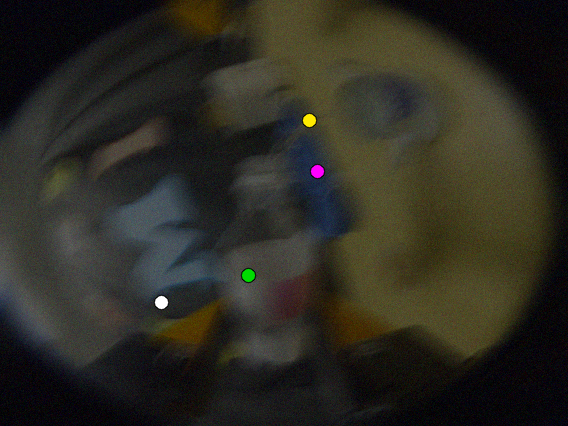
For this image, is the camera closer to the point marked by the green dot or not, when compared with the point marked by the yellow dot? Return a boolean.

true

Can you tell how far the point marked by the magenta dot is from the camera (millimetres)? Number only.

398

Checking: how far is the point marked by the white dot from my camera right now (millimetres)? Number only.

497

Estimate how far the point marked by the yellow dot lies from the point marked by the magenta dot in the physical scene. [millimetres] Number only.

137

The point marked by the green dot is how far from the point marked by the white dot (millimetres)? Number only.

661

